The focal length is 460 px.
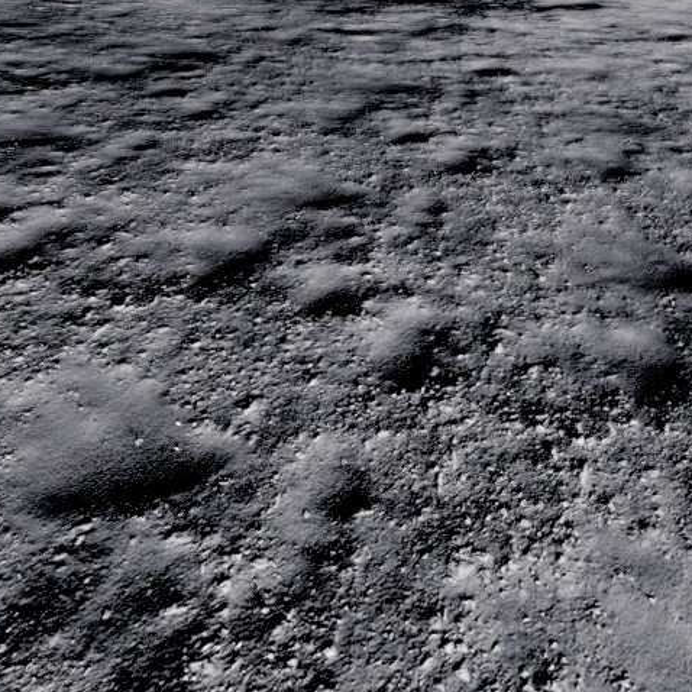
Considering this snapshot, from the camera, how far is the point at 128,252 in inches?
188

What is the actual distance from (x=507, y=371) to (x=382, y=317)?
1.21 meters

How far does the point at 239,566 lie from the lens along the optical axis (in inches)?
108

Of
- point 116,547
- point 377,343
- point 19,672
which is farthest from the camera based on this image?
point 377,343

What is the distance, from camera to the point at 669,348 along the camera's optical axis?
4.67 metres

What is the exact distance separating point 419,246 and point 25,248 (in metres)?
4.24

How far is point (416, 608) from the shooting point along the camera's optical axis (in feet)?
8.95

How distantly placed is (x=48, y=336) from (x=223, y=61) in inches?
298

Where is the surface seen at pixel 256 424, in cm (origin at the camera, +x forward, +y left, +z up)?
(349, 70, -62)

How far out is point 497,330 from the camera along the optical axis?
4.58 meters

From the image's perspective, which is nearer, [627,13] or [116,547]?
[116,547]

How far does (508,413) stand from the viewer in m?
3.88

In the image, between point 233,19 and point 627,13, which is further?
point 627,13

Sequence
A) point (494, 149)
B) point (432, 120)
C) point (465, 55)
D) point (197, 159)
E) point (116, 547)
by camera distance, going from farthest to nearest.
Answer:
point (465, 55) > point (432, 120) > point (494, 149) > point (197, 159) > point (116, 547)

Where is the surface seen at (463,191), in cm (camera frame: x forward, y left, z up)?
(645, -151, 200)

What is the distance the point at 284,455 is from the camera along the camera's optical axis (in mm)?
3336

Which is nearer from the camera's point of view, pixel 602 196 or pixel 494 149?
pixel 602 196

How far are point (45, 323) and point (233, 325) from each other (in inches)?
65.8

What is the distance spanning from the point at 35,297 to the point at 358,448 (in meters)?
3.33

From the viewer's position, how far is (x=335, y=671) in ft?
8.01

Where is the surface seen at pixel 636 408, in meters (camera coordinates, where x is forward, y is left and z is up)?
(4.08, -2.40, -0.55)

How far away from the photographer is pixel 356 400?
3.78 meters

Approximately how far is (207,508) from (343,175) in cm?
491
